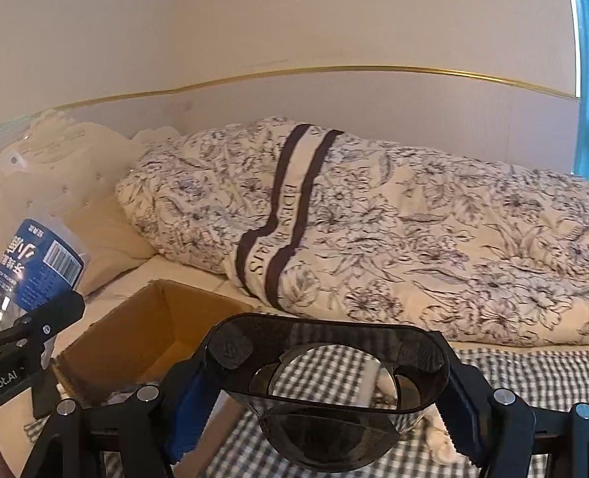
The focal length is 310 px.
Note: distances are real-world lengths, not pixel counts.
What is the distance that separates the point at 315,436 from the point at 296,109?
137.9 cm

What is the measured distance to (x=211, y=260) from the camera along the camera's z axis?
2.423 feet

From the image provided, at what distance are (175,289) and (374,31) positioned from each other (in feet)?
3.944

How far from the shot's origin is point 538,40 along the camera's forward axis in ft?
2.409

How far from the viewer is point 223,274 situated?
822mm

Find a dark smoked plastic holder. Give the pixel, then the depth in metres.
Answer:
(327, 390), 0.451 metres

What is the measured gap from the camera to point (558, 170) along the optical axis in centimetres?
89.4

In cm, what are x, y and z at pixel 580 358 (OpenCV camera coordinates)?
(53.8, 22.6, 36.3)

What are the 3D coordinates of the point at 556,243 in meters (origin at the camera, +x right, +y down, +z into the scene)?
(0.596, 0.003, 0.521)

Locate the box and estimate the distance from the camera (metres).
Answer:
(147,340), 0.494 metres

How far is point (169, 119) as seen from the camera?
155.1cm

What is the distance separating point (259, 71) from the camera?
1317mm

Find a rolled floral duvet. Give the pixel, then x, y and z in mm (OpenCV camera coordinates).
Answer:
(427,240), at (306, 2, 666)

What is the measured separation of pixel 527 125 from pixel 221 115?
1.413 m

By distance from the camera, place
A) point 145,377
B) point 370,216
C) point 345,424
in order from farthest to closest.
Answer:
1. point 370,216
2. point 145,377
3. point 345,424

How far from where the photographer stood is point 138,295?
473 millimetres

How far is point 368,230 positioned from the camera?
752mm

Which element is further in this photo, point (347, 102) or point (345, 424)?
point (347, 102)

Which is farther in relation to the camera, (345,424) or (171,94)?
(171,94)

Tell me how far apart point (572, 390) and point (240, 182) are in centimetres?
96.8
